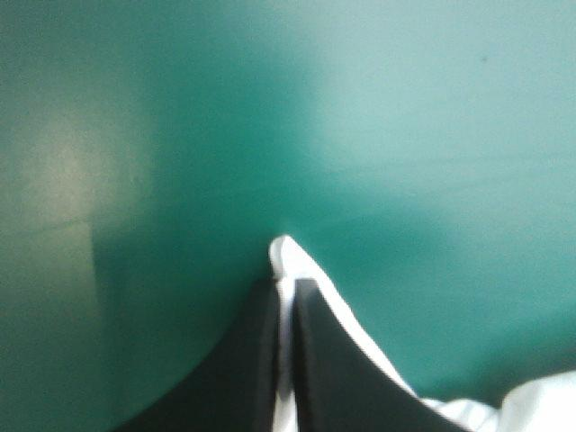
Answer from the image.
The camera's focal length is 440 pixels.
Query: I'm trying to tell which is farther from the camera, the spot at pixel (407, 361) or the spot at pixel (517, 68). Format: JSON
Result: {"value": "spot at pixel (407, 361)"}
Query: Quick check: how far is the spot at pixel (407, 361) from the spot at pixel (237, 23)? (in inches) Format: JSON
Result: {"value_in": 4.1}
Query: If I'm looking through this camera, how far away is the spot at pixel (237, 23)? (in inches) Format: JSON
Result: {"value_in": 4.1}
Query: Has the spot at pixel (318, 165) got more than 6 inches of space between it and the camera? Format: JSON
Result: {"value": false}
